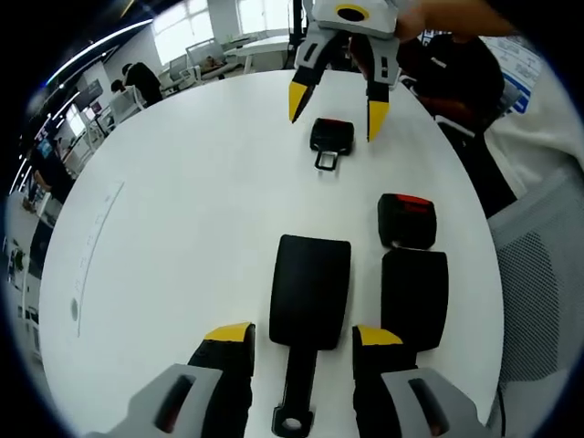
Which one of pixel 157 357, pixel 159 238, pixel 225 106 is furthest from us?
pixel 225 106

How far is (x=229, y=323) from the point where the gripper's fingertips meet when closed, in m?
0.060

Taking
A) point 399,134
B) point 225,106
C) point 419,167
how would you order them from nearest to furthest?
point 419,167 < point 399,134 < point 225,106

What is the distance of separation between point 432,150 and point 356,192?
0.530 ft

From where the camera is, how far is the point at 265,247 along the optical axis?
15.6 cm

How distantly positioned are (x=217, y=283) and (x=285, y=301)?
0.223 ft

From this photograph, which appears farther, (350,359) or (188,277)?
(188,277)

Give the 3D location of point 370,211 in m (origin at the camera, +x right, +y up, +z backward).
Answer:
(0.063, 0.019, -0.167)

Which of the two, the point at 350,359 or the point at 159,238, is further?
the point at 159,238

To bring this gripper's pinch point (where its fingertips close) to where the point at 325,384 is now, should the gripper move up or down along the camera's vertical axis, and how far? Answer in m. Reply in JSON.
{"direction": "down", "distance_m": 0.049}

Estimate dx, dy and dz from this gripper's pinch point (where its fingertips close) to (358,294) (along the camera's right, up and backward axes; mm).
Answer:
(40, 12, -20)

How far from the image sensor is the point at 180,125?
0.900 ft

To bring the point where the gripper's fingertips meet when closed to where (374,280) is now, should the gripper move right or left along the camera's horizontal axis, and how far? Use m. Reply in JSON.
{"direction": "right", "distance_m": 0.054}

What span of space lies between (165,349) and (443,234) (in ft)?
0.915

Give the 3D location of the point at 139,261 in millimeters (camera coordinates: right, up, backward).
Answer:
(-174, -31, -153)

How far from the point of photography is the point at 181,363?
0.358 ft

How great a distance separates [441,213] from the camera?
163 mm

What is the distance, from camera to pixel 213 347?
75 mm

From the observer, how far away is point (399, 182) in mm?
182

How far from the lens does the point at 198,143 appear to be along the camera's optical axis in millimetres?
233

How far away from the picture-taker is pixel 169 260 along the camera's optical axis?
0.153 metres

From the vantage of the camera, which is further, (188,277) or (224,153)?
(224,153)

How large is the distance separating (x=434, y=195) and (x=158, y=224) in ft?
1.009

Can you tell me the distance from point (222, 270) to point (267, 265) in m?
0.039

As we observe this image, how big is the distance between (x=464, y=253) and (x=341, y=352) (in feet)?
0.500

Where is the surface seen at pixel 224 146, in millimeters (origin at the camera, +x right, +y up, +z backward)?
(-100, 113, -222)

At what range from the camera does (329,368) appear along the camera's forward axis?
0.111 meters
